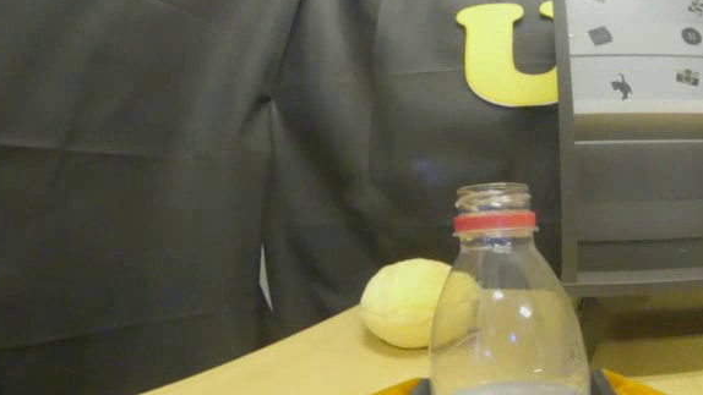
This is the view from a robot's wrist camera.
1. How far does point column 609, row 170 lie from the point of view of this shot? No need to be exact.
That's 54 centimeters.
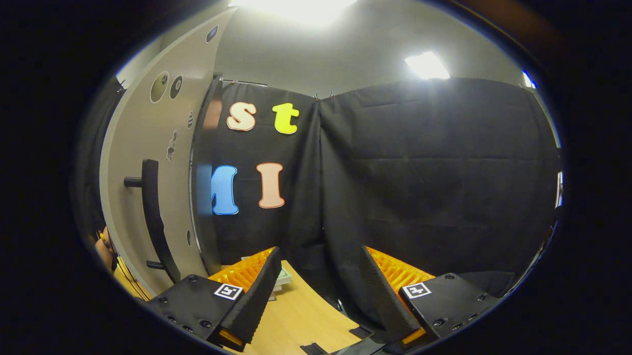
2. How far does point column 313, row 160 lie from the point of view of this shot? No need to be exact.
That's 102 centimeters.
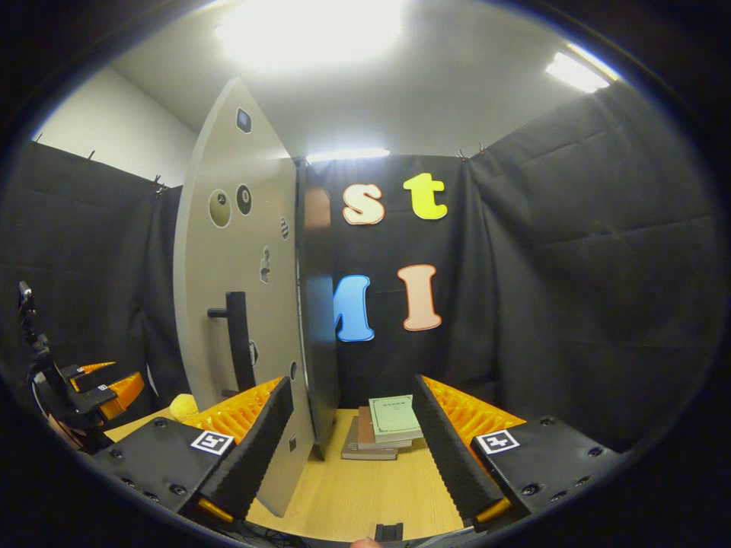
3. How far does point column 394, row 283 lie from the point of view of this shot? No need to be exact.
That's 92 centimeters.
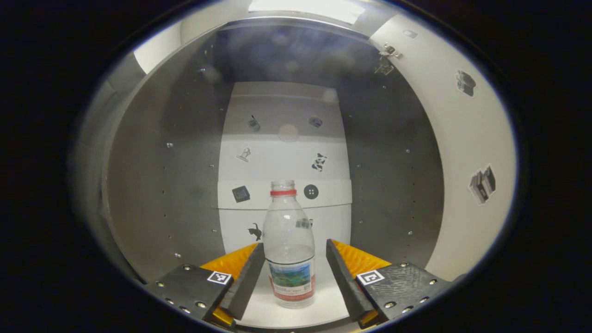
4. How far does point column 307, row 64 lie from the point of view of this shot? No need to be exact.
That's 33 centimeters.
